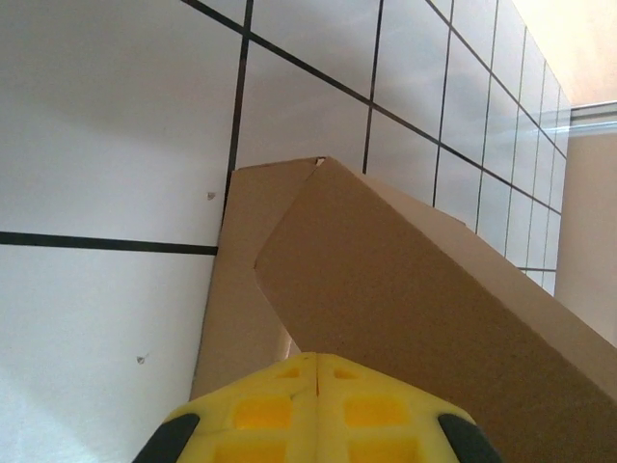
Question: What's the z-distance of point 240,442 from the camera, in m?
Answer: 0.058 meters.

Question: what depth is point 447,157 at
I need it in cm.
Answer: 32.9 centimeters.

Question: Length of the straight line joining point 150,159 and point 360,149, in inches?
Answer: 5.3 inches.

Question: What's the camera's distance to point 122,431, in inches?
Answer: 5.7 inches.

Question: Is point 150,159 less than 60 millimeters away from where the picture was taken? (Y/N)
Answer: N.

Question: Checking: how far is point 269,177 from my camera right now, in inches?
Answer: 6.1 inches.

